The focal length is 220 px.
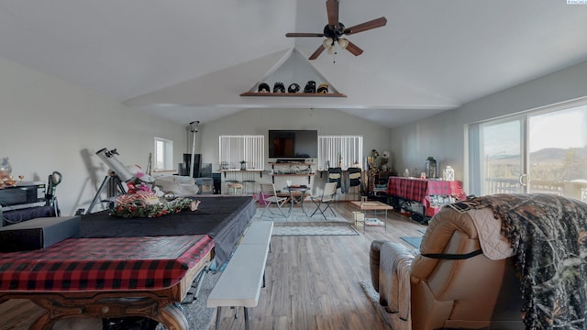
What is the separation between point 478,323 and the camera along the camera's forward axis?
125 cm

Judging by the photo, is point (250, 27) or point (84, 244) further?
point (250, 27)

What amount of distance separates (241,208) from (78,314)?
1276 millimetres

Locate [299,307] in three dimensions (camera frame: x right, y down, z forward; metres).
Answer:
(0.05, 1.27, 1.96)

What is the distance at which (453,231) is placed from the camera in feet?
3.67

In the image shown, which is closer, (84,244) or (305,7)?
(84,244)

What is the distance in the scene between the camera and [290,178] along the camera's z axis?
727cm

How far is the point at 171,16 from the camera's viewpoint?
2.65m

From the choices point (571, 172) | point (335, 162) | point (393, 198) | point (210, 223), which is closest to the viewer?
point (210, 223)

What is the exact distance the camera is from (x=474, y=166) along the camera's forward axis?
4.30 metres

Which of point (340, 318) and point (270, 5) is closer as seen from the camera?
point (340, 318)

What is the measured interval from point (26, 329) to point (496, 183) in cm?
613

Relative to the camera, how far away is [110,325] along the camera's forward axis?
148cm

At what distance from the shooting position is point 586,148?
2.63m

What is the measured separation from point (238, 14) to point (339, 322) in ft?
12.3

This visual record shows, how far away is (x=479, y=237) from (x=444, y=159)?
4.66 meters

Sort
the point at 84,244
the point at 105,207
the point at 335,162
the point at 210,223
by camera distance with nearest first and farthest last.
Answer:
the point at 84,244
the point at 210,223
the point at 105,207
the point at 335,162

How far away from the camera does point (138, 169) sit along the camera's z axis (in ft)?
12.7

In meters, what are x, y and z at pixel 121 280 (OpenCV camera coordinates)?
(-0.72, 0.48, 0.91)

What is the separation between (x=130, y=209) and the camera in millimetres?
1780

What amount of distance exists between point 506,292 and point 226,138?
7.13 m

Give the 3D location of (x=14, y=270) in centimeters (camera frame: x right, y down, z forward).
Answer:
(-113, 43, 89)

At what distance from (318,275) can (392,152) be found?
5.82 m
